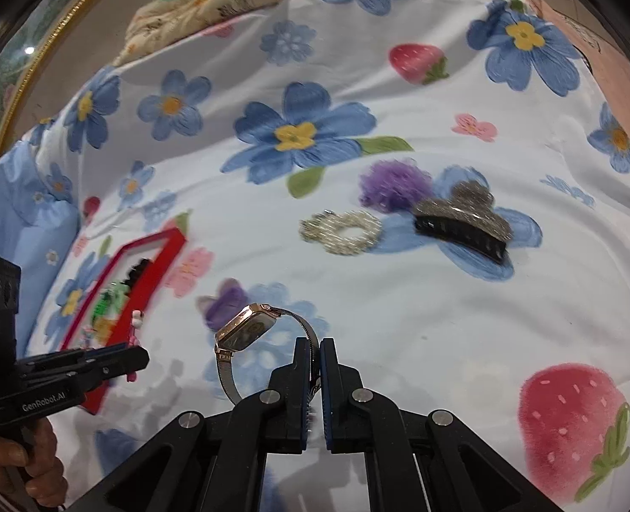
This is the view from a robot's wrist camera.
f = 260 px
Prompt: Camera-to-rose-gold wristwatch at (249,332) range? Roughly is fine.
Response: Approximately 139 mm.

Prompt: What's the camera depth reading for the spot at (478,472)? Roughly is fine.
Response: Approximately 41 mm.

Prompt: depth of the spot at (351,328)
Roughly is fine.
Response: Approximately 183 mm.

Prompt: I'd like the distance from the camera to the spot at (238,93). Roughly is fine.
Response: Approximately 442 mm.

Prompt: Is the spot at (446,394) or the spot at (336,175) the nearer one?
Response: The spot at (446,394).

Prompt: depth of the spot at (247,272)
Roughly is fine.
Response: Approximately 259 mm.

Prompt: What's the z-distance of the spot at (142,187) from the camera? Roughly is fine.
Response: Approximately 511 mm.

